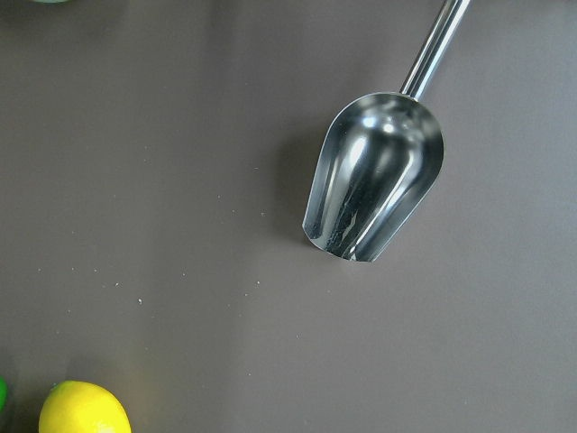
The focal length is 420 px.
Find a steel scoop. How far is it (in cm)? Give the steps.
Pixel: (373, 184)
Opposite edges: (345, 107), (443, 142)
Size in pixels = sqrt((443 - 345)^2 + (142 - 107)^2) = 104 px
Physical size ≈ 8.3 cm
Distance from the camera = focal length * physical size / size in pixels = 420 * 8.3 / 104 = 33.5 cm
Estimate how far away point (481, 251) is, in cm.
37.7
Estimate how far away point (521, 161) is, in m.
0.373
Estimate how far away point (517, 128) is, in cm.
37.3
